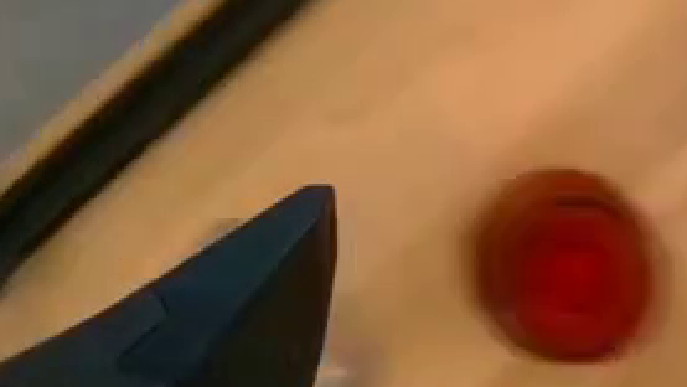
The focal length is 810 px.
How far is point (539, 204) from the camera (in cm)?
30.0
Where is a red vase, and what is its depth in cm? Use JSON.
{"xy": [566, 266], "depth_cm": 28.3}
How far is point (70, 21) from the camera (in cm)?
119.4
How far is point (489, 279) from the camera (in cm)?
29.8
